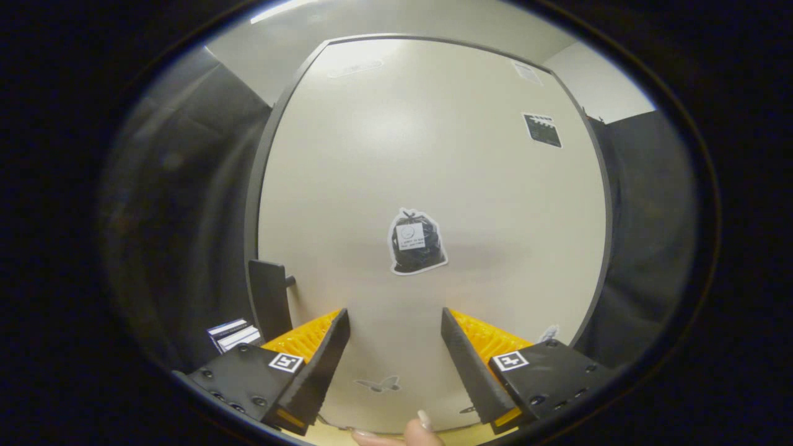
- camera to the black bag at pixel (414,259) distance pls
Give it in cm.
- Approximately 13.2 centimeters
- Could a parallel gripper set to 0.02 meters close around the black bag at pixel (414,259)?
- No
